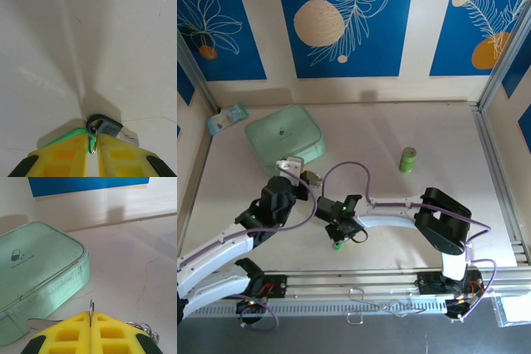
To aim the arm at the keys near <102, 127>, jog it 0.3 in to the right and 0.2 in up.
Only counting the approach direction, the keys near <102, 127> is forward of the fingertip plane by 0.3 in.
